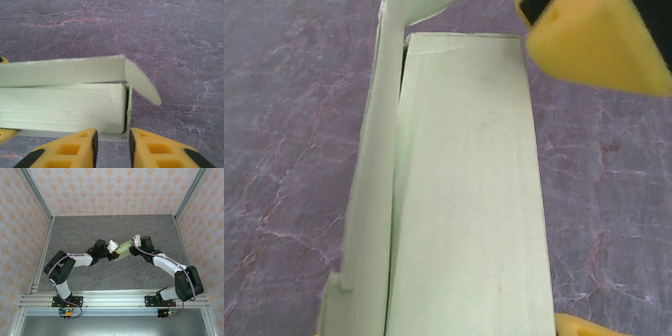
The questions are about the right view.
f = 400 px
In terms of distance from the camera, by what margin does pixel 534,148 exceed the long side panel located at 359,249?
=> around 4 cm
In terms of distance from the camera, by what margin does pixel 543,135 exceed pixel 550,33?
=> around 14 cm
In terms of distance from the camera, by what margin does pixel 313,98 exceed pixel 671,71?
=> around 18 cm
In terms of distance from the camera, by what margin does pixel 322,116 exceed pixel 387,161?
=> around 17 cm
